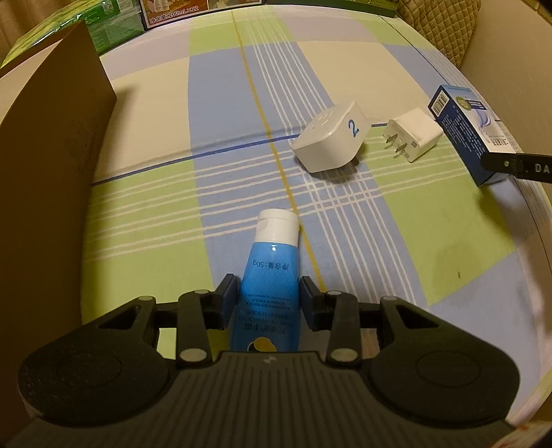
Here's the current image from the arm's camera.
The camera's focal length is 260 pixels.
Which side of the frame, left or right, would you cut away to lose the blue hand-cream tube while keeping the white charger plug? Answer in JSON.
Answer:
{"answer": "left"}
If x increases rightward in the image, is the image x of the blue hand-cream tube minus the image x of the white charger plug negative or positive? Answer in JSON.
Answer:
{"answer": "negative"}
